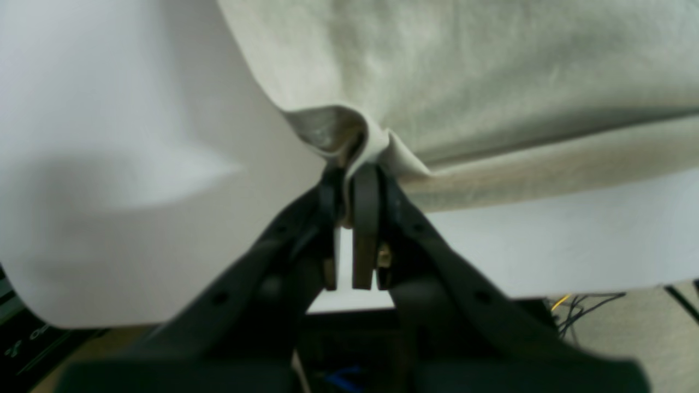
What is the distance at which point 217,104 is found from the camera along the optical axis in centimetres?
14.9

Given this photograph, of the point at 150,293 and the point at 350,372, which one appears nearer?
the point at 150,293

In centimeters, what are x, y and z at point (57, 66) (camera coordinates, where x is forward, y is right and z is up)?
(16.2, -16.6, 7.5)

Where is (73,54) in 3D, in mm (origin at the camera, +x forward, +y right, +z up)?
(157, -152, 79)

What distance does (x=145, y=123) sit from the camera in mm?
163

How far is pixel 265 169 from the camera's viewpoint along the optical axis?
15.5 cm

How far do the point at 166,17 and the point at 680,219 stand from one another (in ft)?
0.835

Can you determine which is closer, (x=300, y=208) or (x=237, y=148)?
(x=300, y=208)

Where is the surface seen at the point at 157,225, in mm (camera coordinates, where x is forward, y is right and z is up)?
(189, -127, -17)

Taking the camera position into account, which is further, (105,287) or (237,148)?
(105,287)

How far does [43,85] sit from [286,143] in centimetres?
15.5

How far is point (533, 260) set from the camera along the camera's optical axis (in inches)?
5.97

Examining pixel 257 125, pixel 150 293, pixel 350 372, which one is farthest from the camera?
pixel 350 372

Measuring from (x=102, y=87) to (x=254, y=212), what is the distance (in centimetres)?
10.7

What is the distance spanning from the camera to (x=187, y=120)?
0.513ft

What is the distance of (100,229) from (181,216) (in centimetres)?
7.3

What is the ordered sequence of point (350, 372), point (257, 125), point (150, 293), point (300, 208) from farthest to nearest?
point (350, 372)
point (150, 293)
point (257, 125)
point (300, 208)

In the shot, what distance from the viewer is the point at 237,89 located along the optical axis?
144 mm

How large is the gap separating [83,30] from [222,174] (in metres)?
0.101

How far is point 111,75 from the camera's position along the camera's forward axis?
0.157 metres

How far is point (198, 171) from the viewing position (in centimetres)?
16.6

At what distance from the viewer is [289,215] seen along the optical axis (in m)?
0.091

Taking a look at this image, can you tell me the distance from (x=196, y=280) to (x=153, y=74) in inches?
5.03
